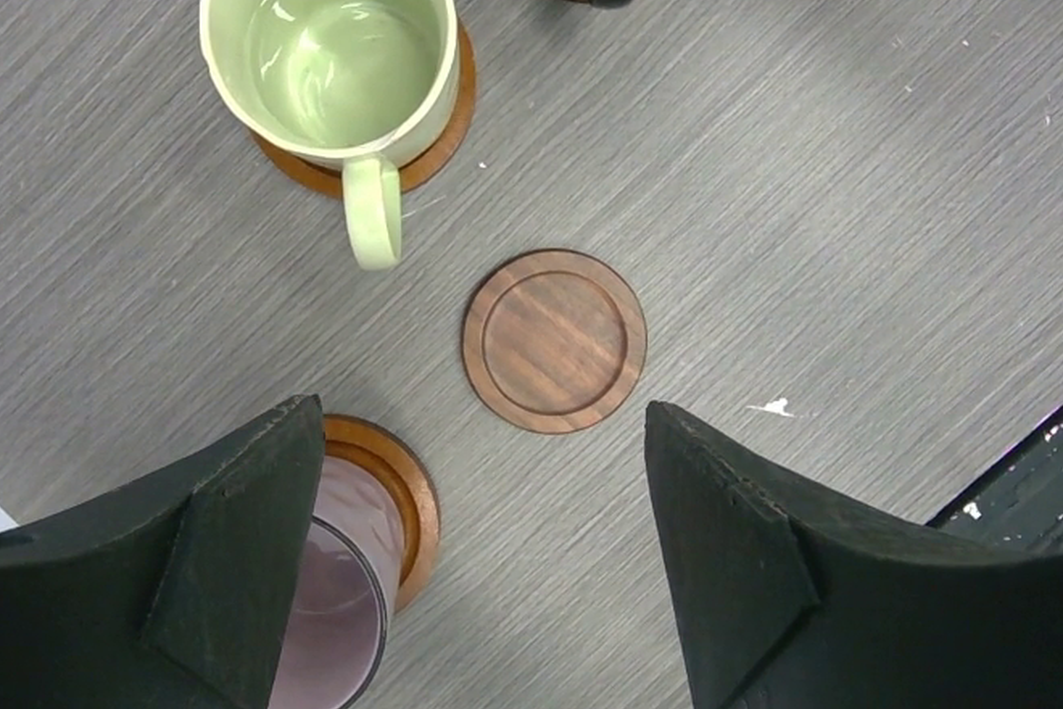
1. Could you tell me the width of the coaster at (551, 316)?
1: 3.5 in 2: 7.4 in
1: 3.5 in
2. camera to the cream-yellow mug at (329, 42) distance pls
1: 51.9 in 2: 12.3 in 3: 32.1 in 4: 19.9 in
2: 12.3 in
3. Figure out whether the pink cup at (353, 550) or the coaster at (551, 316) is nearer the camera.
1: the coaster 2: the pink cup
2: the pink cup
